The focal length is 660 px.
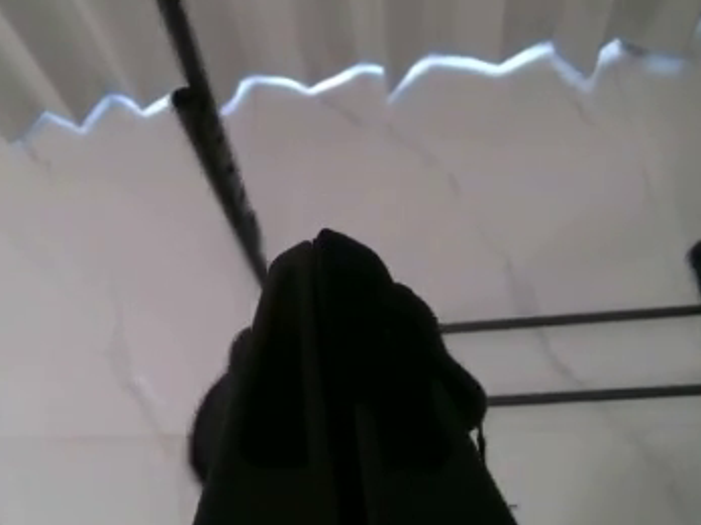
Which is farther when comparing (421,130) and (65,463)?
(421,130)

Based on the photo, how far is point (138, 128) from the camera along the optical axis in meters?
1.545

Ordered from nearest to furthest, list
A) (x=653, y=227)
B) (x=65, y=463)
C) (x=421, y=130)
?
(x=65, y=463), (x=653, y=227), (x=421, y=130)

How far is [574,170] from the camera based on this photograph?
1.386 m

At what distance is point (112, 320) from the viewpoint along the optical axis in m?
1.292

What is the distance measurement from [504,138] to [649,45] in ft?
1.192

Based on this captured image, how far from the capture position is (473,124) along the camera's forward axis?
146.3 cm

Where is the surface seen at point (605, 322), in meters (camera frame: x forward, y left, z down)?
(1.221, -0.445, 0.107)

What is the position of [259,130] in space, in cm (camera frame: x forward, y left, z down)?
(150.6, 21.1, -30.4)

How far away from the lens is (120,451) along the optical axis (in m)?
1.159

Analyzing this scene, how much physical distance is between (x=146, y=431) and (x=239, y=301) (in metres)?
0.306

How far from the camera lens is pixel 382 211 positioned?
1.374 m

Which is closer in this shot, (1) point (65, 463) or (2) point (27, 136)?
(1) point (65, 463)

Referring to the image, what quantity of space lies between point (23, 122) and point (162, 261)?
58.2 centimetres

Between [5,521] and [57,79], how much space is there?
3.217 ft

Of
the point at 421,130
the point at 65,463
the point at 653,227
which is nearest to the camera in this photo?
the point at 65,463

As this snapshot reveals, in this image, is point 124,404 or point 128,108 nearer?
point 124,404

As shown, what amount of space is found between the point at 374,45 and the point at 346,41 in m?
0.063

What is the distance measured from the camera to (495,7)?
1.370m

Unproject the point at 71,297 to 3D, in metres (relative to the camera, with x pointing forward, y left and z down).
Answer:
(1.326, 0.590, 0.075)

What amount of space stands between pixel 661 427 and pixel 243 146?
3.217 feet

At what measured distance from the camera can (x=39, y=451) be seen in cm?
116.7

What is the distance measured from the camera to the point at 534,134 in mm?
1436
